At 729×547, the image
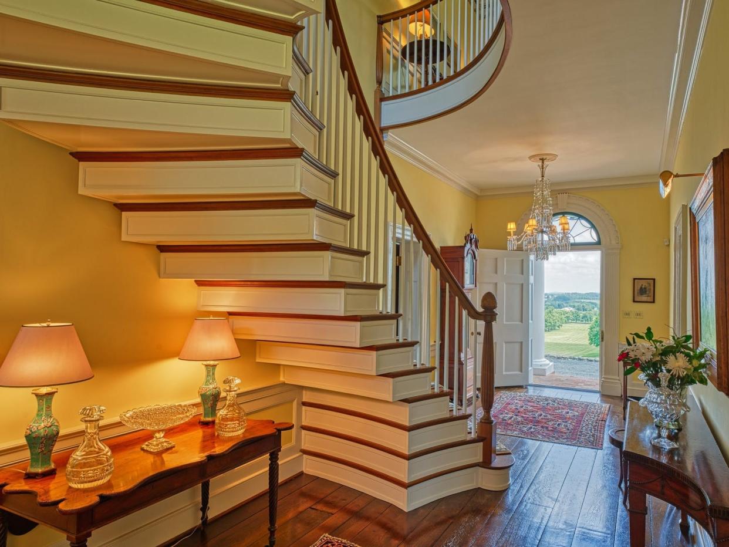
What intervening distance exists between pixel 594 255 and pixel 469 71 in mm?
5820

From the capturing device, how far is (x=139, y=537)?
2.43 metres

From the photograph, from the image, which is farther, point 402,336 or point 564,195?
point 564,195

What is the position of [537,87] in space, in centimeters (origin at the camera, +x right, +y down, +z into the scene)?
(139, -149, 367)

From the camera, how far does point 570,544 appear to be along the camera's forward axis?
2.63 meters

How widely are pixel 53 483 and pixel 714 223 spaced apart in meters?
2.81

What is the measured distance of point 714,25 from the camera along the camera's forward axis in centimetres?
230

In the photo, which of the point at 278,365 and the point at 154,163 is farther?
the point at 278,365

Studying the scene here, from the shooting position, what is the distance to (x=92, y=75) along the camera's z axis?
5.72 ft

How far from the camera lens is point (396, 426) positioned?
121 inches

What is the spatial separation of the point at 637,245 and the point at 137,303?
6.48 meters

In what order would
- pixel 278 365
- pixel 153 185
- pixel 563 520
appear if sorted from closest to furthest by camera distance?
1. pixel 153 185
2. pixel 563 520
3. pixel 278 365

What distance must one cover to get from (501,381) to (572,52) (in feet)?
15.8

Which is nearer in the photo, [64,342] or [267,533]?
[64,342]

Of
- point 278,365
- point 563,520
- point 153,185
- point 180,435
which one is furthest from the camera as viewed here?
point 278,365

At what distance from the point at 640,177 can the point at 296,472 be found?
19.7ft

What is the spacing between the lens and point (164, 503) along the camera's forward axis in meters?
2.57

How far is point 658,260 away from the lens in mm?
6320

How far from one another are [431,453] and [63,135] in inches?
109

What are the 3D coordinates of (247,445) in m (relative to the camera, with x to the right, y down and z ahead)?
(-0.61, 0.90, 2.40)

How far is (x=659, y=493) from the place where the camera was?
69.7 inches

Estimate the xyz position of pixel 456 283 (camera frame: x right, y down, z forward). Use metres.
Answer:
(0.67, 0.08, 3.34)

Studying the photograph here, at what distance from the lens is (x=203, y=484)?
2738 millimetres
